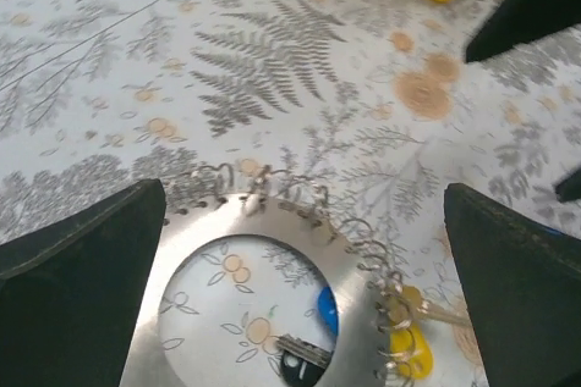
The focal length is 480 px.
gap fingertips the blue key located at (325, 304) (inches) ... 4.7
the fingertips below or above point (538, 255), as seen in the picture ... above
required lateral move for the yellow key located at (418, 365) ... right
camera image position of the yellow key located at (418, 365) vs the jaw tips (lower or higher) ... lower
